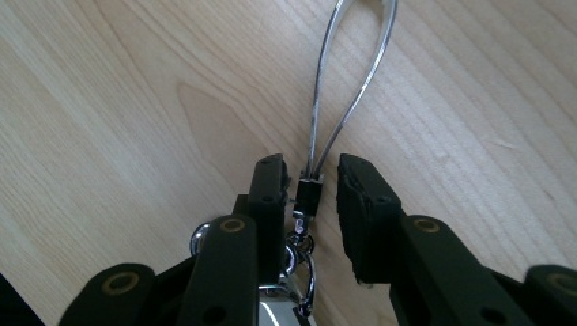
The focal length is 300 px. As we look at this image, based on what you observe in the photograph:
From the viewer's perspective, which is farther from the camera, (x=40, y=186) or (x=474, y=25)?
(x=40, y=186)

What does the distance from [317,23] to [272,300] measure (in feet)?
0.334

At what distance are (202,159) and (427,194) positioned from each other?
9.3 cm

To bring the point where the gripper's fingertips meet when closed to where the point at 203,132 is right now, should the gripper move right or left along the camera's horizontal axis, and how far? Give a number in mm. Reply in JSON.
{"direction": "left", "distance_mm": 44}

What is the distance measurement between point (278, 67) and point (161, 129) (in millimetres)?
56

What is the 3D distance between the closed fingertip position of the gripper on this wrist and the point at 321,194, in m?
0.011

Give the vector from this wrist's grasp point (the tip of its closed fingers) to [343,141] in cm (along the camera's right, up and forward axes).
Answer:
(1.3, 1.5, 0.6)

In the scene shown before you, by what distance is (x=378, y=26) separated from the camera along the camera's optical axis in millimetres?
112

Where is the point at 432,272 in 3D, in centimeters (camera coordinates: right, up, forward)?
(2.7, -2.1, 5.5)

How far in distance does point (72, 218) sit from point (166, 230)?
45 mm

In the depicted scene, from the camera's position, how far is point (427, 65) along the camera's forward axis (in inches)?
4.38

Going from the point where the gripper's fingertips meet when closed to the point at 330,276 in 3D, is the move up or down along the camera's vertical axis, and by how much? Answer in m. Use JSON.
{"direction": "down", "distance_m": 0.041}

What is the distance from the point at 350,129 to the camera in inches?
4.60

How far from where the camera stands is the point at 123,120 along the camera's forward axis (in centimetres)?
12.7

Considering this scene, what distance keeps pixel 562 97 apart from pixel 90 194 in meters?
0.194

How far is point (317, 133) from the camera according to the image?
0.119m

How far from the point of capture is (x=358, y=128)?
4.58 inches

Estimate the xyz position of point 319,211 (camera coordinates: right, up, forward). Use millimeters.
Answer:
(12, -19, 114)

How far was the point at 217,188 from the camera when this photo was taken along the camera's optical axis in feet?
0.411

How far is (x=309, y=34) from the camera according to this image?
11.5cm

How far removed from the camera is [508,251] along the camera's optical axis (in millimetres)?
114

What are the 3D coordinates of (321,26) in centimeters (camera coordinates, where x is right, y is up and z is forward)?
(1.3, 5.3, 11.4)

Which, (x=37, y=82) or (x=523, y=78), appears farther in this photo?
(x=37, y=82)

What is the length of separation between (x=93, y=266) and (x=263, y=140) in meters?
0.099
